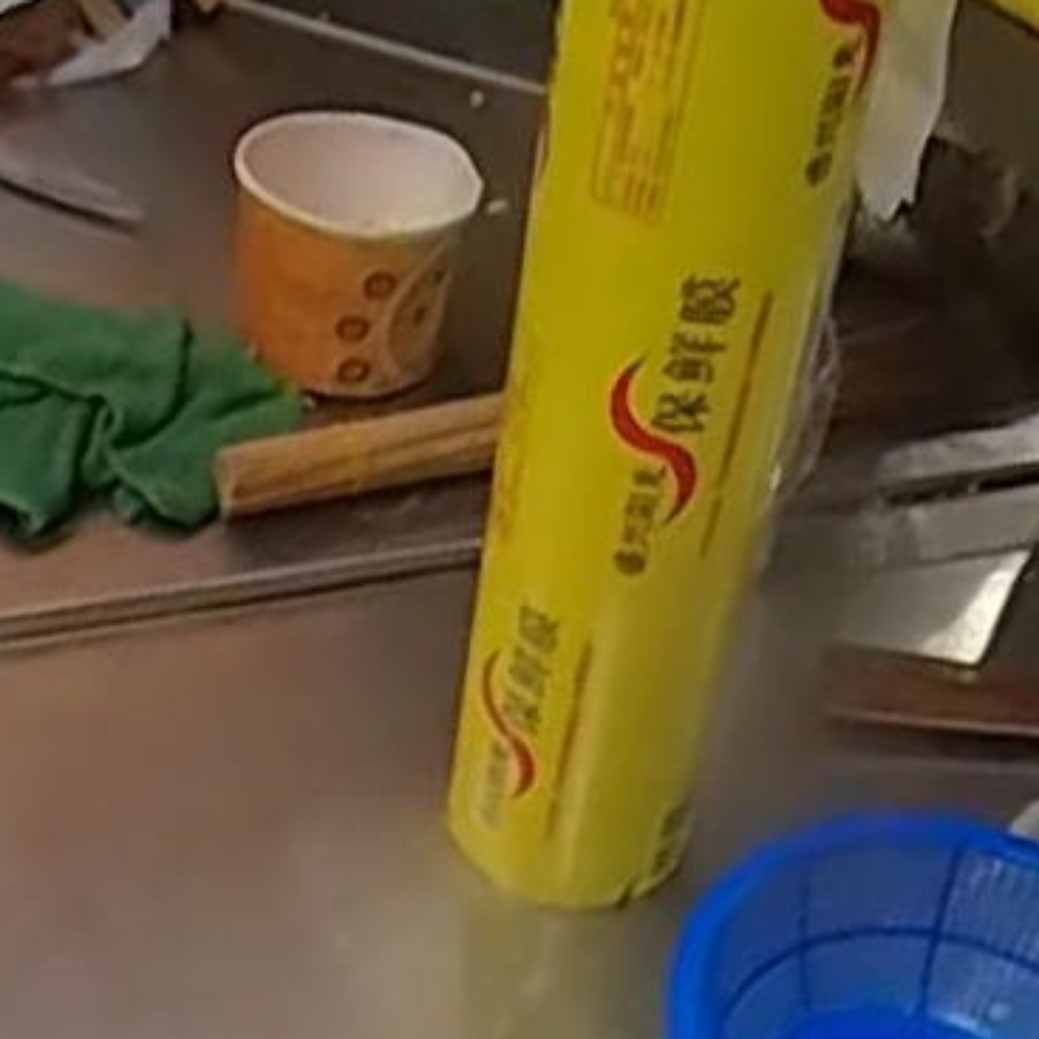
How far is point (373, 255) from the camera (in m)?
0.81
